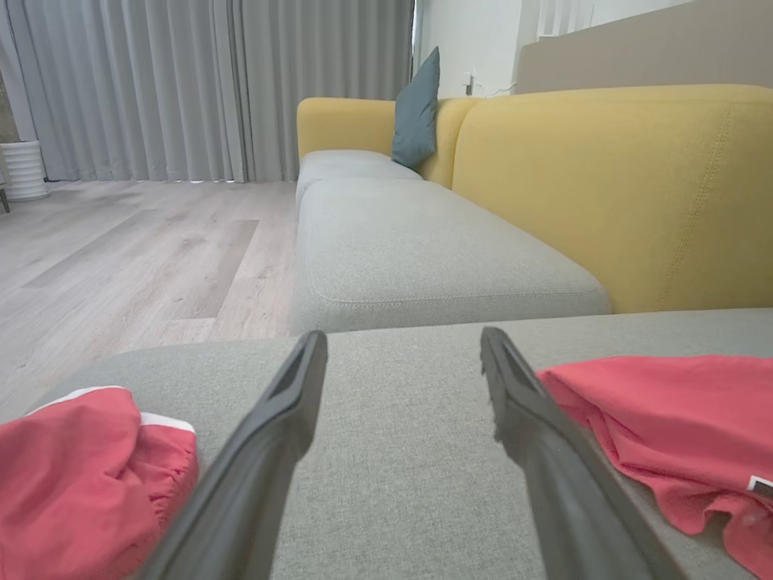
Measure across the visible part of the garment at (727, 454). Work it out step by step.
Physical size ≈ 12.2 cm
Opposite edges: (727, 357), (727, 548)
Apparent size = 548 − 357 = 191 px
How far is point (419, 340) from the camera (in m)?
0.44
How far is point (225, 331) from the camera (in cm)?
115.7
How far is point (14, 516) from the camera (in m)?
0.17
